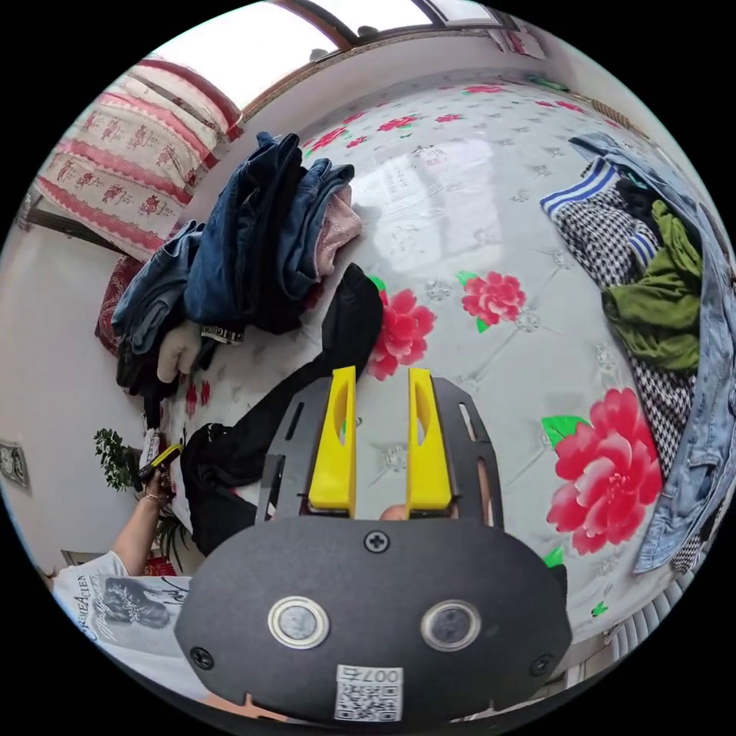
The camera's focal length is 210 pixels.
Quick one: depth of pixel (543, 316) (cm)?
19.1
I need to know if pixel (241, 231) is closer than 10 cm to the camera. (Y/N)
N
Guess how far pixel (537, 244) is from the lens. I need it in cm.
19.9
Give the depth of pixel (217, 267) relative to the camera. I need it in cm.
24.8
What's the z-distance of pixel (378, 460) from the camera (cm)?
25.2
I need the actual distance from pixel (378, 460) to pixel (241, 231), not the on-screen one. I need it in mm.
353
